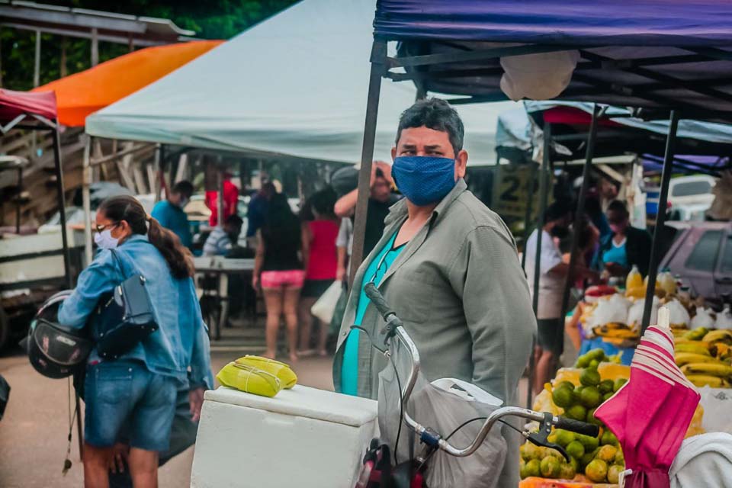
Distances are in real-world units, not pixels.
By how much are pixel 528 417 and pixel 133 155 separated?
63.8 feet

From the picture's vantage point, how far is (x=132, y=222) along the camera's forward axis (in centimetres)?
495

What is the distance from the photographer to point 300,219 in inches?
432

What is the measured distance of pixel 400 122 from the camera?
10.4 ft

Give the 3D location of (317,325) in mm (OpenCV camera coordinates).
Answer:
(-670, 1135, 11844)

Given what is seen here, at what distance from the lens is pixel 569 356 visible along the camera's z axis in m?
11.7

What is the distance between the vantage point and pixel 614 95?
4945 mm

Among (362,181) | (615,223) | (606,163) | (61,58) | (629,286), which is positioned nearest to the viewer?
(362,181)

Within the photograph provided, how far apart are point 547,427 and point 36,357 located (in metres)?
3.40

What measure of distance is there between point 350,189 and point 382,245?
6.19 m

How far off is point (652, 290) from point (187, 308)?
2918 millimetres

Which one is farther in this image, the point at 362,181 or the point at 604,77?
the point at 604,77

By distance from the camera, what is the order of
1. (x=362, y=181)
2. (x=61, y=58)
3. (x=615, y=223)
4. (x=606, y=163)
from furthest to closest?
(x=61, y=58) → (x=606, y=163) → (x=615, y=223) → (x=362, y=181)

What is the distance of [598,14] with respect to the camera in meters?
3.20

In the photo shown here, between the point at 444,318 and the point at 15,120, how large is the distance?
15.5 feet

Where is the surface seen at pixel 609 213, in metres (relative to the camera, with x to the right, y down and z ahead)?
(2.89, -0.36, 10.15)

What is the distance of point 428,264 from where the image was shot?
2922mm

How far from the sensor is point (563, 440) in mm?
4273

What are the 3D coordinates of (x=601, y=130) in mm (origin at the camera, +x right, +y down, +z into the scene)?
(2236, -1083, 8133)

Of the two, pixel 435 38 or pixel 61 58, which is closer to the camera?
pixel 435 38

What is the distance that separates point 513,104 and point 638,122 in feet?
15.1

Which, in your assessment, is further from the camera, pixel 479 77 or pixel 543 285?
pixel 543 285

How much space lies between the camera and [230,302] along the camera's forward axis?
45.3 feet
